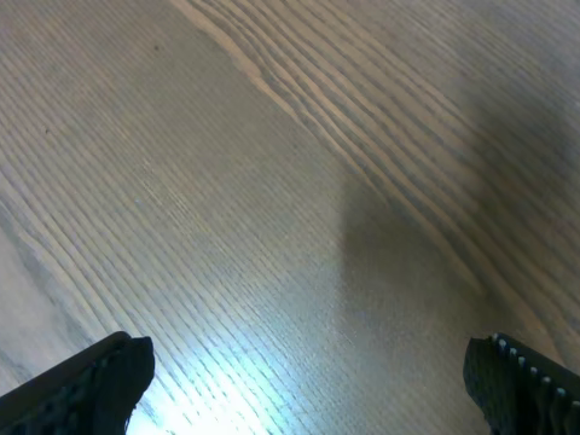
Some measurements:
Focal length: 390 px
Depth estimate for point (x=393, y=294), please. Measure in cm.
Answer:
It's about 23.3 cm away.
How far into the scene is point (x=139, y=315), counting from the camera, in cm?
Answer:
I'd say 25.0 cm.
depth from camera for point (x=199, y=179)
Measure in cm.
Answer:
26.4 cm, roughly.
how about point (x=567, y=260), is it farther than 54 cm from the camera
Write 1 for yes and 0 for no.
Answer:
0
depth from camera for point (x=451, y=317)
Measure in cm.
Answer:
Maybe 22.7 cm.
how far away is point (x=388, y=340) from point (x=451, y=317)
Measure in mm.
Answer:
Approximately 40 mm.
